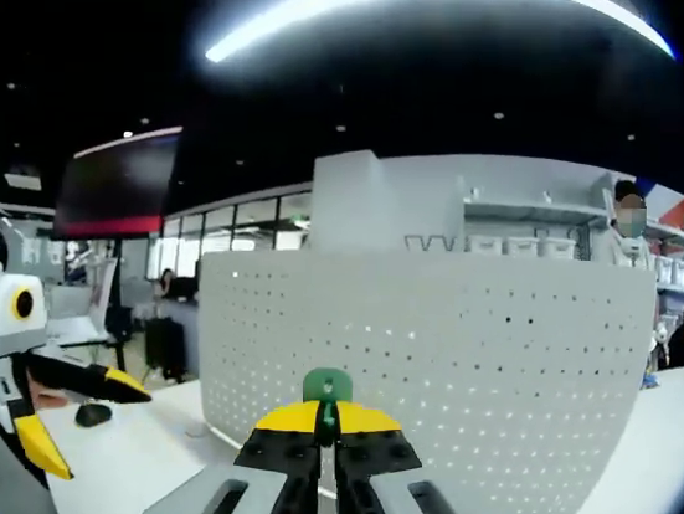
- Compare the depth of the pegboard @ (484, 370) and pixel (294, 230). Which is farther?
- Pixel (294, 230)
- Compare the depth of pixel (298, 363) and pixel (268, 245). Which is farther?
- Pixel (268, 245)
- Compare the depth of pixel (209, 205) and pixel (211, 391). Which is farther?
- Pixel (209, 205)
- Compare the depth of pixel (420, 399) and pixel (134, 375). Which is farther?
- Pixel (134, 375)
